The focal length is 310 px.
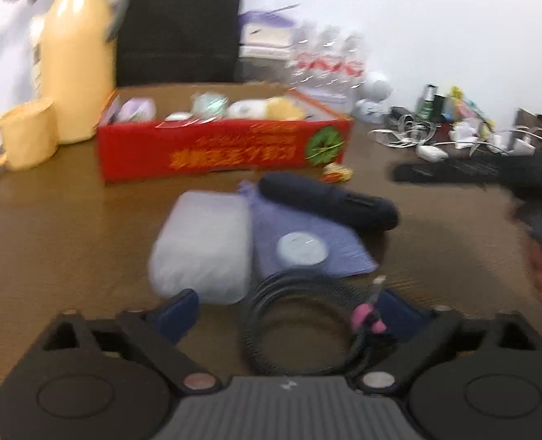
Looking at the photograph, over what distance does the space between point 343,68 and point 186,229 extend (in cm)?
62.3

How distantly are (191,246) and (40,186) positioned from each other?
26.7cm

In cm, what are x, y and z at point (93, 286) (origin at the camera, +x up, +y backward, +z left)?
(-5.0, -20.0, 13.5)

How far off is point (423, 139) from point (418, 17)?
397mm

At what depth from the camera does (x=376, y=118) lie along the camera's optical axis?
73.3 cm

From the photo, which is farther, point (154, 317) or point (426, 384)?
point (154, 317)

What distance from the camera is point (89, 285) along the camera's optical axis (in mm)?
200

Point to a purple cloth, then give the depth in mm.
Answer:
(344, 252), 260 mm

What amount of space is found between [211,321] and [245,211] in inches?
3.55

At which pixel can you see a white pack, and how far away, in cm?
(202, 246), 19.6 cm

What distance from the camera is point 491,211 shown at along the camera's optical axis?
1.282ft

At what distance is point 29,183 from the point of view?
0.303 meters

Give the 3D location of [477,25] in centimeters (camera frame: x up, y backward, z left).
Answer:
(61.6, -64.7, -63.7)

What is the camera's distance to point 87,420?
41 mm

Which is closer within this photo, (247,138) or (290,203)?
(290,203)

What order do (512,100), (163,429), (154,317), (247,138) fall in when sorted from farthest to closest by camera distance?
(512,100) → (247,138) → (154,317) → (163,429)

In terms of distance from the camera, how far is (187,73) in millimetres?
544

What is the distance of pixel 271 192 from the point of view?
0.975 feet

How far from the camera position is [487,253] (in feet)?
0.965

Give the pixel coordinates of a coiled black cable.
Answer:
[301, 332]
